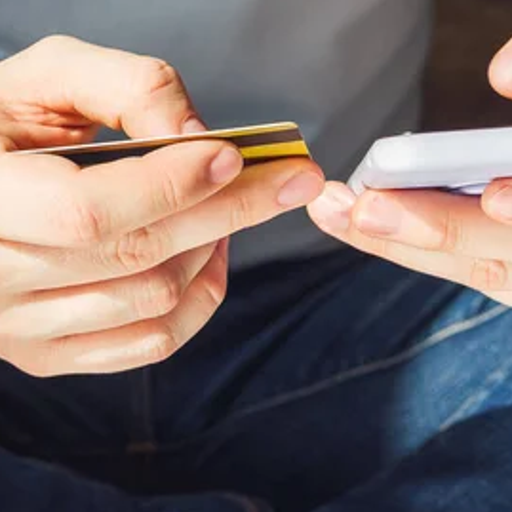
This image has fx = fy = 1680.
Q1. Please report the distance between the lens and the credit card located at 238,137. Give it in centimeters.
A1. The credit card located at 238,137 has a depth from the camera of 50.1 cm.

Q2. Could you estimate how far the white smartphone located at 497,157 is from the camera? Give it in centimeters.
A2. The white smartphone located at 497,157 sits 48.3 cm from the camera.

Q3. Which is further off, point 78,408 or point 398,212?
A3. Of point 78,408 and point 398,212, the more remote from the camera is point 78,408.

Q4. Please tell me the depth of point 6,12 as seen from the camera. Give it in centimeters.
A4. Seen from the camera, point 6,12 lies at a depth of 66.1 cm.

Q5. depth from camera for point 92,360
Give it in centimeters.
A5. The camera is separated from point 92,360 by 57.8 cm.

Q6. Roughly how far is the credit card located at 238,137 from the white smartphone located at 497,157 in the actual scene? Give it in centimeters.
A6. Going straight from the credit card located at 238,137 to the white smartphone located at 497,157 covers 7.8 cm.

